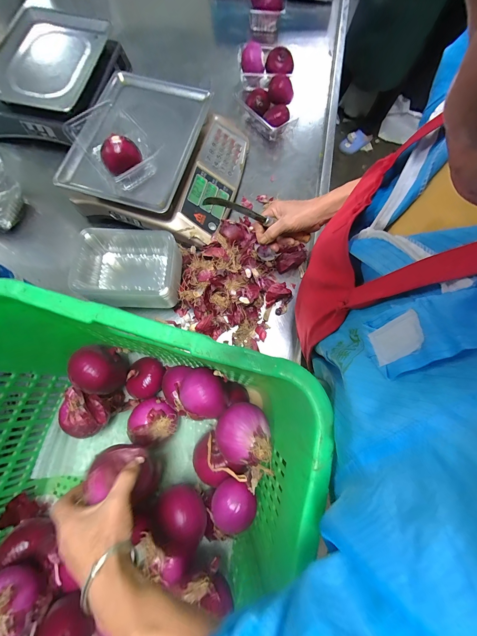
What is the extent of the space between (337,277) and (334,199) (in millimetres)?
221

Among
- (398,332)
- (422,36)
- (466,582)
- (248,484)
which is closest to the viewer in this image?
(466,582)

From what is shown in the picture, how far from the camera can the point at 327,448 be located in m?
0.234

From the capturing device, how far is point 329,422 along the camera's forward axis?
0.778 ft

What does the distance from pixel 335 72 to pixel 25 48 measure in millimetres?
791

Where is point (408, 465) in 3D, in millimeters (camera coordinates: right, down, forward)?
(94, 82, 139)

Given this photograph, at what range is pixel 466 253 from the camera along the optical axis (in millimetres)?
144

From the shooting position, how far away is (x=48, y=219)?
64.1 cm

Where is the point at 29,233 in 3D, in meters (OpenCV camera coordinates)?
(-0.502, -0.203, 0.604)

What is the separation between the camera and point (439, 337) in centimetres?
13.5

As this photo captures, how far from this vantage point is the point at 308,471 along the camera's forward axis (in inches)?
9.32

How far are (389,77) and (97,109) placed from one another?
1377mm

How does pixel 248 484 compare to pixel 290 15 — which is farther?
pixel 290 15

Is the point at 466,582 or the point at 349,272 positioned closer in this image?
the point at 466,582

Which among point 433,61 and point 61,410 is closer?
point 61,410

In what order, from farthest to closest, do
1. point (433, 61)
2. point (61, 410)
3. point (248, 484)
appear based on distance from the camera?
point (433, 61) > point (61, 410) > point (248, 484)

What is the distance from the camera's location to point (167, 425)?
0.435 meters

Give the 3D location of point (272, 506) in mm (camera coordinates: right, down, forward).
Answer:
(43, 242, 322)

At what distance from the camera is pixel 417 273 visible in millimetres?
168

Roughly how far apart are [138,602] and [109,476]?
136 millimetres

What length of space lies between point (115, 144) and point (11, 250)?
0.369 m

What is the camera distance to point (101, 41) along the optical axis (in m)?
0.647

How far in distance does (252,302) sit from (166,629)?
452 mm
